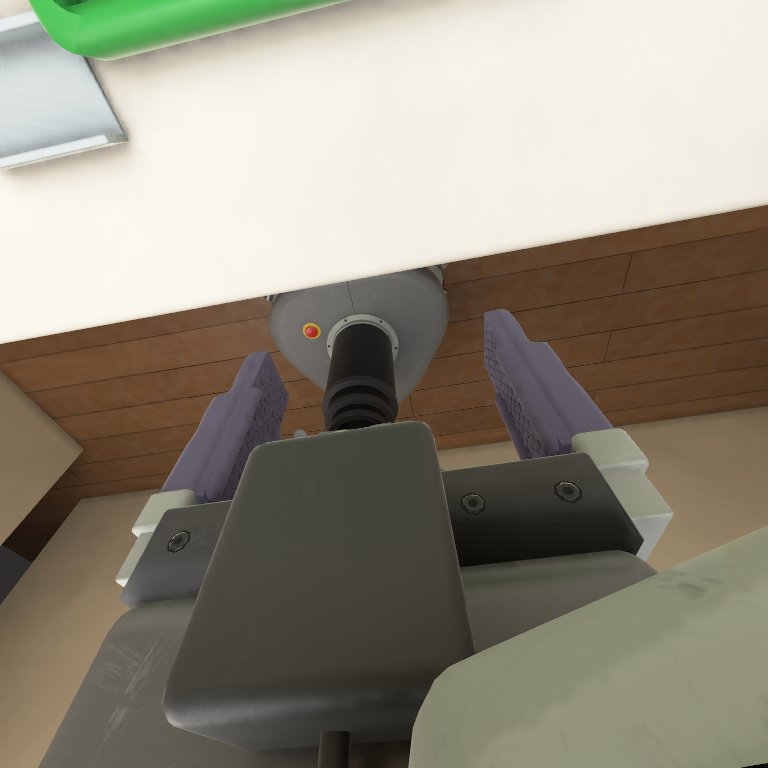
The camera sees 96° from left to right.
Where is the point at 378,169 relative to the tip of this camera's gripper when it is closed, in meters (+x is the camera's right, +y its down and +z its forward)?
(-0.003, -0.177, 0.146)

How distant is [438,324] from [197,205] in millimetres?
678

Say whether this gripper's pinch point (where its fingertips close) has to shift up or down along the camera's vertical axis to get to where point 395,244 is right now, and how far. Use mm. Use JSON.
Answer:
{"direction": "up", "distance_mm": 127}

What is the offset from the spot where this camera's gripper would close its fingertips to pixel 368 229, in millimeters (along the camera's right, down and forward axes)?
(-13, -138, 176)

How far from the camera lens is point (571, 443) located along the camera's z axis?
8.6 cm

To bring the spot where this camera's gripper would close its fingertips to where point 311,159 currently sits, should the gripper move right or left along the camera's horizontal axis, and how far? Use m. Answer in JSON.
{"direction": "left", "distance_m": 0.061}

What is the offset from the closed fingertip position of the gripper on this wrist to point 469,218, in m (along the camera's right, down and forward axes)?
(0.084, -0.147, 0.173)

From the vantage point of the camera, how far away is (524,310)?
118.2 centimetres

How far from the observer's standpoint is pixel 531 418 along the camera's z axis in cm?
9.7

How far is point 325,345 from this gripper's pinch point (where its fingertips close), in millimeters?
809

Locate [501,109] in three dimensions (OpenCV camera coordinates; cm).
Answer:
(9.6, -22.4, 28.1)

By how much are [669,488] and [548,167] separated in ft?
4.80

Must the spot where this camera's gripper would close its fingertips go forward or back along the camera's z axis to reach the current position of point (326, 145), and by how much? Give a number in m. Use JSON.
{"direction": "forward", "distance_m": 0.134}

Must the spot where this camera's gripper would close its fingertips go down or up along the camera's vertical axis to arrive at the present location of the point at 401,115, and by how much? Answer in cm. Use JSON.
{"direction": "up", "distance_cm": 20.7}

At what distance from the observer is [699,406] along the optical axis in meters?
1.48

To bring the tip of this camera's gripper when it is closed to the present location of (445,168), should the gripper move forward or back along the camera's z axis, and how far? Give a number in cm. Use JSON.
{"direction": "forward", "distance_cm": 14.7}

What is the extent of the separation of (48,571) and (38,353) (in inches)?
37.66

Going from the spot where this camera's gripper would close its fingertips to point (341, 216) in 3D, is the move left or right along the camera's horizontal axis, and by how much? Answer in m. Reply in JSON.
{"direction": "left", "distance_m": 0.038}

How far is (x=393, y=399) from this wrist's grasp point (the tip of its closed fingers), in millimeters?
568

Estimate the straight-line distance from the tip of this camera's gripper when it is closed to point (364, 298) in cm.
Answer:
73.7
